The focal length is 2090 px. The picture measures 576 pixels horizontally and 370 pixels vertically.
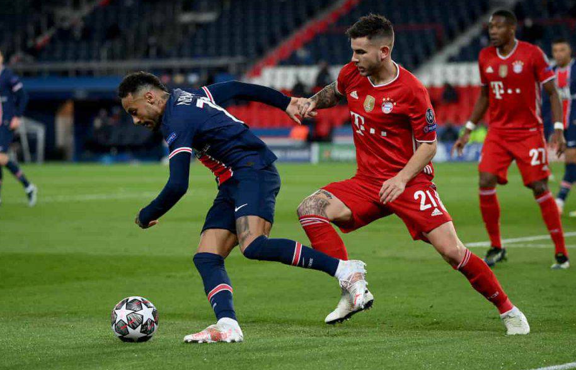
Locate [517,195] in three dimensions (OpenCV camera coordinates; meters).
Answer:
(4.39, 0.21, 40.00)

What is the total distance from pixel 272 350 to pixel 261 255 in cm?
111

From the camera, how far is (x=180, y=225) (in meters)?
30.3

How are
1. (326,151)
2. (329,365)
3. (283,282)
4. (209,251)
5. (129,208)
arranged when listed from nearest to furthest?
(329,365), (209,251), (283,282), (129,208), (326,151)

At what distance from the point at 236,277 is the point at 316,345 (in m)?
7.57

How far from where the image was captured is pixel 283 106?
14.4 meters

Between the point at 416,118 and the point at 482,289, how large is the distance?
4.03 ft

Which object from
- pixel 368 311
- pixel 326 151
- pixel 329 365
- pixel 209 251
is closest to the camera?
pixel 329 365

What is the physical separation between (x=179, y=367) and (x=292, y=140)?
203 ft

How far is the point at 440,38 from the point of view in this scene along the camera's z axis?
251 ft

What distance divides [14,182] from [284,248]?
135ft

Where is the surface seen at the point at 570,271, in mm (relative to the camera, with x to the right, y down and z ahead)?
(2738, 836, 20202)

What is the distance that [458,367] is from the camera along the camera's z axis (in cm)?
1079

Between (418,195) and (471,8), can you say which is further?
(471,8)

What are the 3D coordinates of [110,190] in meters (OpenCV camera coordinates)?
(-3.85, 0.12, 45.22)

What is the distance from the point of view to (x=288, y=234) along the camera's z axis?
27.6 metres

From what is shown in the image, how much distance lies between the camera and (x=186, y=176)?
12445 mm

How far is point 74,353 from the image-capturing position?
1209 cm

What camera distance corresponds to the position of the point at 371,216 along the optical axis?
14422 millimetres

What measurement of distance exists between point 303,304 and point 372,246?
8395 millimetres

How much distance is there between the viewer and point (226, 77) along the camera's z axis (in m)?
75.7

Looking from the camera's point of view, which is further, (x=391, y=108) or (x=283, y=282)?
(x=283, y=282)

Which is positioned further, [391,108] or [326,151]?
[326,151]
